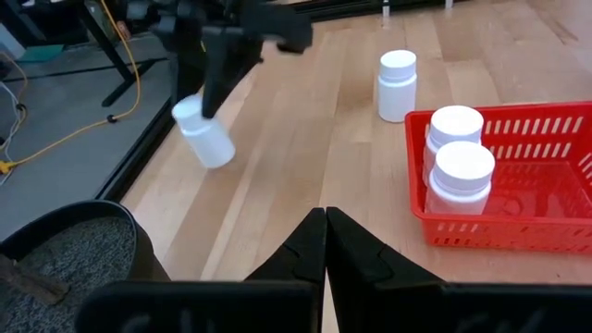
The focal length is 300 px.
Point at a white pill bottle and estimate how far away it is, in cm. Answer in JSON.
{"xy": [204, 132], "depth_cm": 29.6}
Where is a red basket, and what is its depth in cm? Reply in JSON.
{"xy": [535, 218], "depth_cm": 17.6}
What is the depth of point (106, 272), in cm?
17.9
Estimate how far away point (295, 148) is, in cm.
34.2
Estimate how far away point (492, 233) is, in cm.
19.7
